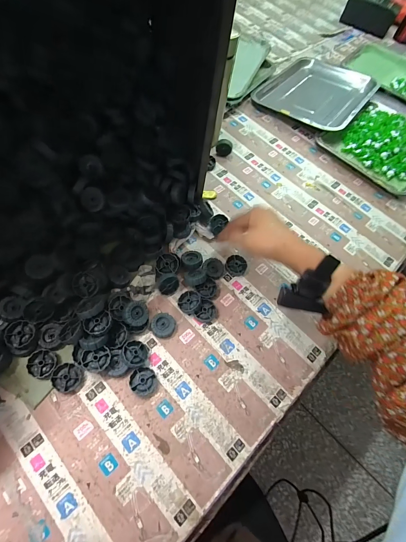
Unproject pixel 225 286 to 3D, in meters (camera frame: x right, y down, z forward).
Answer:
(0.040, 0.028, 0.478)

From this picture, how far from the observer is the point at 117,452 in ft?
1.111

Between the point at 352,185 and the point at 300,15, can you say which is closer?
the point at 352,185

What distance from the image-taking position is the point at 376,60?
91.4 centimetres

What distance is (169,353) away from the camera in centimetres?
41.1

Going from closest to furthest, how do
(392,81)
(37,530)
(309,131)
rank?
(37,530) → (309,131) → (392,81)

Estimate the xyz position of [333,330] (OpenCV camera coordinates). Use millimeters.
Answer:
(168, 77, 349)

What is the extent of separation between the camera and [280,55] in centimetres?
88.8

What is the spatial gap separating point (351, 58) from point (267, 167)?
59.6 cm

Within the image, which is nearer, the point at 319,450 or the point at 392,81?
the point at 392,81

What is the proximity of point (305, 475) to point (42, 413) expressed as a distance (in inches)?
39.36

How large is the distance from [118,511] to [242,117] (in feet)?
2.705

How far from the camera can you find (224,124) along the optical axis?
2.246 ft

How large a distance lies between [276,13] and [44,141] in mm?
1119

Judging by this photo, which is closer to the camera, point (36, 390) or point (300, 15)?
point (36, 390)

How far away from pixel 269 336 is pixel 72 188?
390 millimetres

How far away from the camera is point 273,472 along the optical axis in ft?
3.059

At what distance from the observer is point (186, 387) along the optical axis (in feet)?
1.280

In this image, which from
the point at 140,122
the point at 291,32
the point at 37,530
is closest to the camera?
the point at 37,530

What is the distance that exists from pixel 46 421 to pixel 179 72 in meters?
0.562

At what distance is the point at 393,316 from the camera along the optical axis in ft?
1.025

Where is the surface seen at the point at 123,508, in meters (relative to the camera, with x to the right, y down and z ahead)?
(-0.099, 0.293, 0.313)

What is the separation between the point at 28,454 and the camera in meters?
0.324
